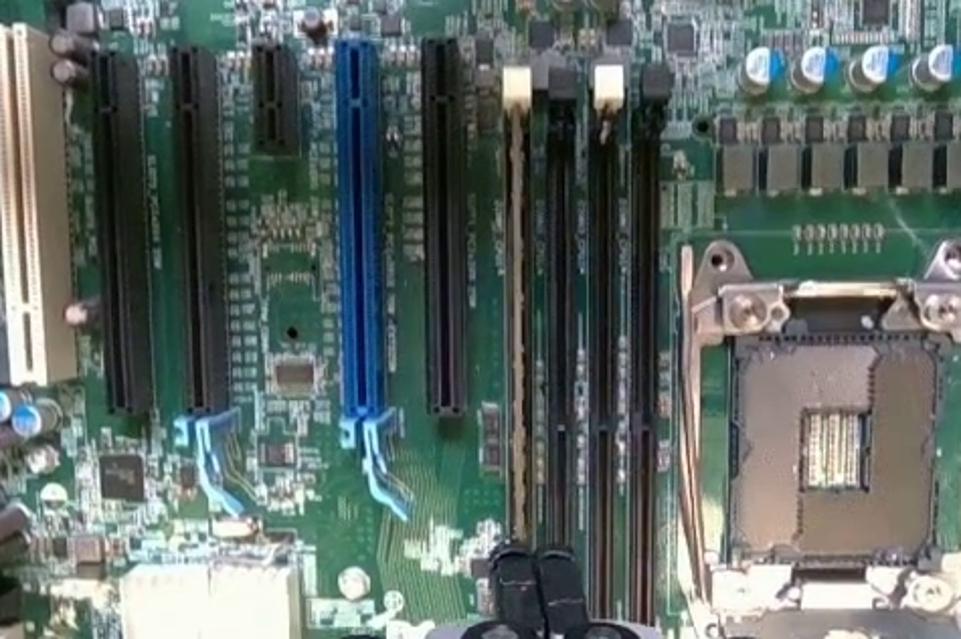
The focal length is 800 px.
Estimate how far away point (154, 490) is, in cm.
20.9
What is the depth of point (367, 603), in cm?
20.9
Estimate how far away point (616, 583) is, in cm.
20.0
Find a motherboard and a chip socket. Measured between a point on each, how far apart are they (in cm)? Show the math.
Motherboard: at (393, 223), depth ~ 19.9 cm
Chip socket: at (834, 411), depth ~ 19.5 cm
Gap in the image plane ~ 11.8 cm
Depth gap = 19.9 - 19.5 = 0.4 cm
Straight-line distance = sqrt(gap in the image plane**2 + depth gap**2) = sqrt(11.8**2 + 0.4**2) = 11.8 cm
